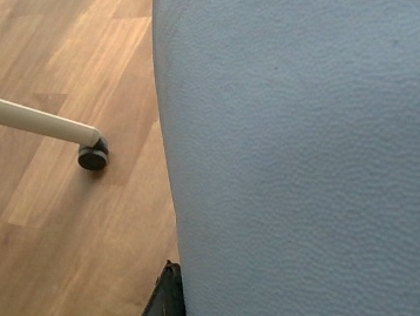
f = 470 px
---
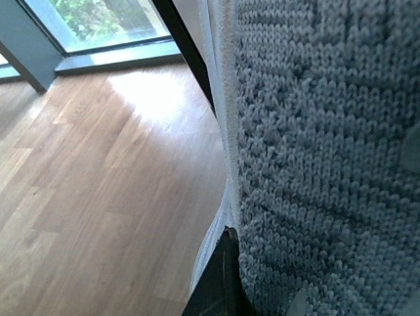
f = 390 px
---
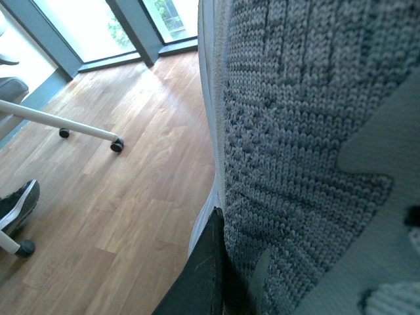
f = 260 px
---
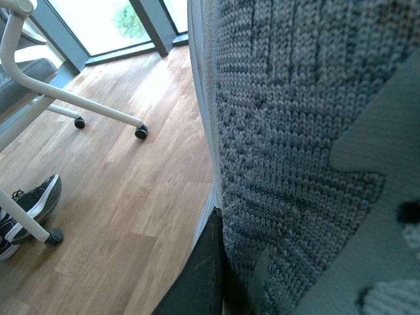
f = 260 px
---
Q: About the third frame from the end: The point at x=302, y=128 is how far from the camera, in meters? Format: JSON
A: {"answer_m": 0.063}
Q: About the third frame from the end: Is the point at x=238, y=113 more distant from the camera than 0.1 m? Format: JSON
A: {"answer": false}
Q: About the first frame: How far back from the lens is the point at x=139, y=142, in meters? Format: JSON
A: {"answer_m": 0.783}
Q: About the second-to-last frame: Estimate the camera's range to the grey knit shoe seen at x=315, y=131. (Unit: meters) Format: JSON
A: {"answer_m": 0.059}
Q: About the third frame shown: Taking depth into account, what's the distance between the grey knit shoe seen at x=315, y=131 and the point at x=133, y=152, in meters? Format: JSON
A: {"answer_m": 1.116}
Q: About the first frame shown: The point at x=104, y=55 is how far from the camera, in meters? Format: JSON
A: {"answer_m": 0.968}
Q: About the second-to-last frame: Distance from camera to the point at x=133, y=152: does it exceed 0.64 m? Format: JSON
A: {"answer": true}
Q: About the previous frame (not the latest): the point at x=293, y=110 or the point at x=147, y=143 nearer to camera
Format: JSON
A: {"answer": "point at x=293, y=110"}
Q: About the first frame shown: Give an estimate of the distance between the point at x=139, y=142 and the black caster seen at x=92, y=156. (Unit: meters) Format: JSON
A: {"answer_m": 0.084}
